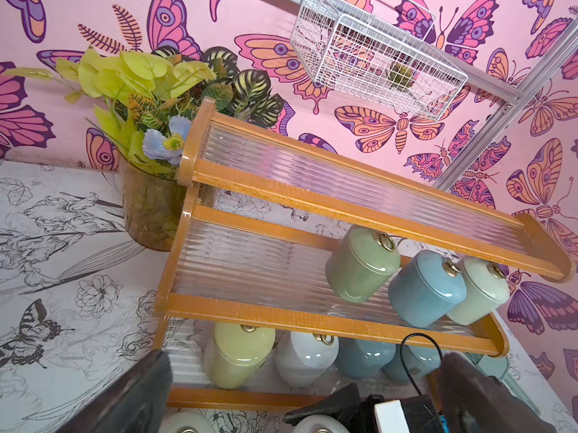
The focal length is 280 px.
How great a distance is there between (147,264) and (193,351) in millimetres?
159

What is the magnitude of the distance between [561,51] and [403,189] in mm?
698

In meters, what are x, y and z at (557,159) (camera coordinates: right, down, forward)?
(0.687, -0.135, 0.658)

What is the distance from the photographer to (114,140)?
390 millimetres

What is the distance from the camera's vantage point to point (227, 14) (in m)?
0.465

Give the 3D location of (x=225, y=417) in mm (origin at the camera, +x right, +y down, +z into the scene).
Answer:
(-82, 249, 377)

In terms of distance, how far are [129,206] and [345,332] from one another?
374mm

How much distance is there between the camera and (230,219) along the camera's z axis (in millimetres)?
391

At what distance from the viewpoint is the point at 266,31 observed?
1.632ft

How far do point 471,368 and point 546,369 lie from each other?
0.885 metres

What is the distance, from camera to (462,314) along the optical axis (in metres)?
0.397

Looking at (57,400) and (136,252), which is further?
(136,252)

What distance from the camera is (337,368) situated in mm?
462

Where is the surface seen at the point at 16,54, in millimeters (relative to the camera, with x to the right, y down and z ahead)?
(-409, -229, 439)

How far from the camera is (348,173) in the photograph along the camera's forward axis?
31.8 centimetres

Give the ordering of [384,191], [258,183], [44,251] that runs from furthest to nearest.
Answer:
[44,251] > [384,191] > [258,183]

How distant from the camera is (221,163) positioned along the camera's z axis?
0.247m

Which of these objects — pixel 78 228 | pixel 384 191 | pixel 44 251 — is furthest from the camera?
pixel 78 228

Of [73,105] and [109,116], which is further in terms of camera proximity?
[73,105]

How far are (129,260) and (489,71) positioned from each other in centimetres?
89.9

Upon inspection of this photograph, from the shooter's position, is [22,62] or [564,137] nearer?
[22,62]

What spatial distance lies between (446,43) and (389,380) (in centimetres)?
66.7

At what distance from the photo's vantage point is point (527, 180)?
715 mm
